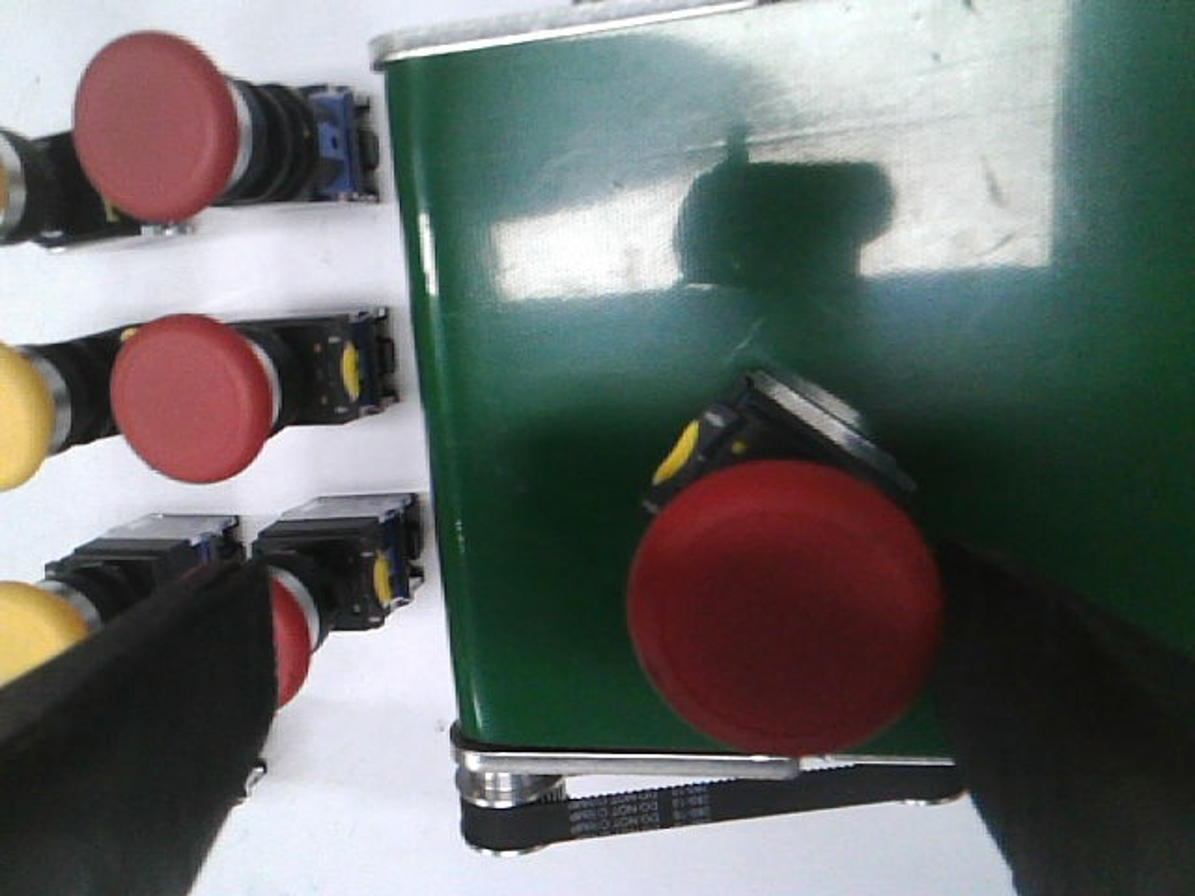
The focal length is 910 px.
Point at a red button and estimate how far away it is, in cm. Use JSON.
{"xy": [787, 596], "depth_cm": 10.8}
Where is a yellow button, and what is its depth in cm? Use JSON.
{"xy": [27, 402], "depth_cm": 21.4}
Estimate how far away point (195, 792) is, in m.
0.08
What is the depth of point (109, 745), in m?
0.07
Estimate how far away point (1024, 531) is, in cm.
17.5
